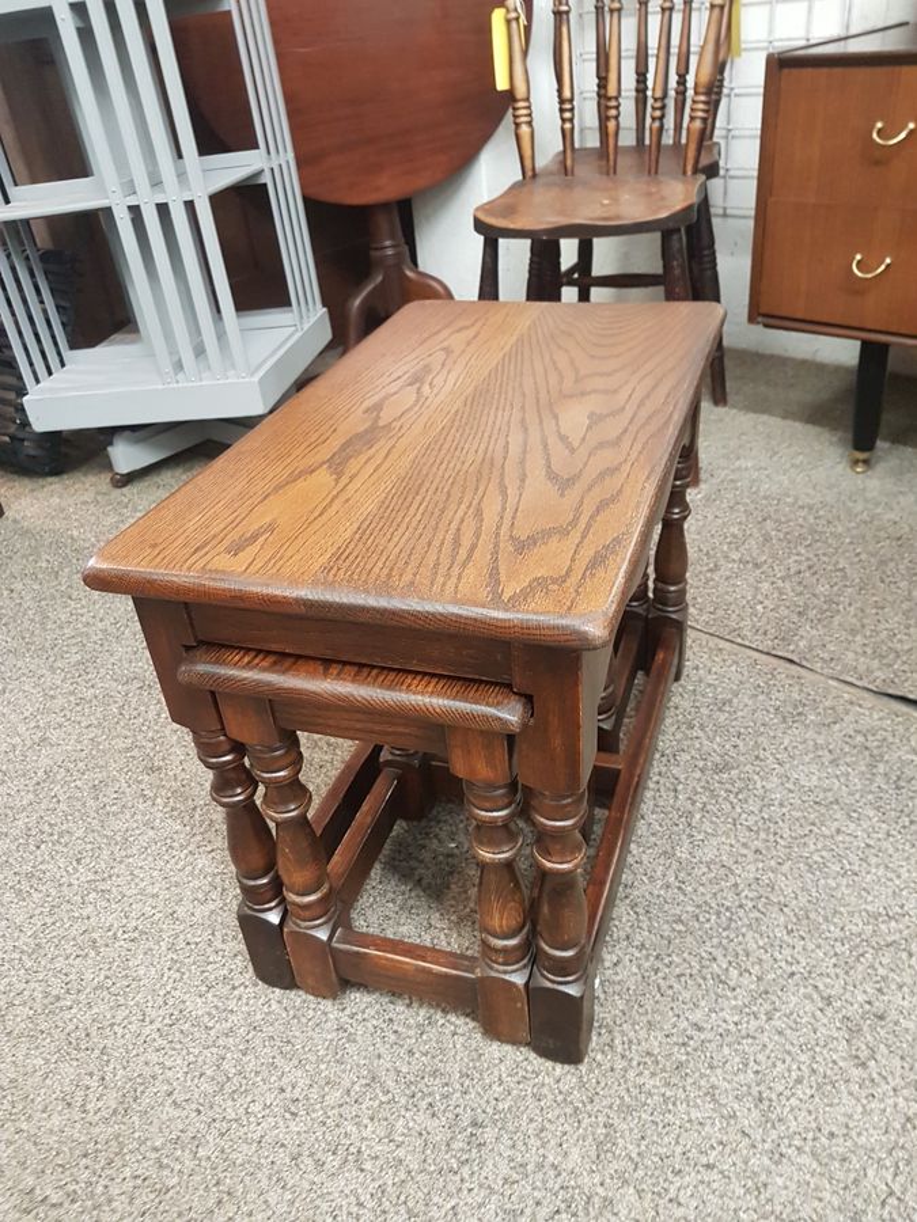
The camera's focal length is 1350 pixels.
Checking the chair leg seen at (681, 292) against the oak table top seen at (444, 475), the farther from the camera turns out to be the chair leg.
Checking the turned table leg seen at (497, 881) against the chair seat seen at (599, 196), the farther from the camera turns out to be the chair seat.
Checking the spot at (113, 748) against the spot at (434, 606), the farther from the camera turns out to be the spot at (113, 748).
